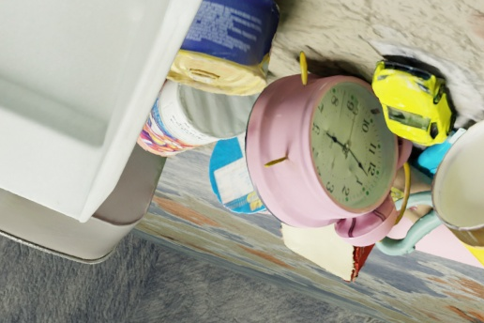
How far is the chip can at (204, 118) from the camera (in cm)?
77.7
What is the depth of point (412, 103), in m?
0.588
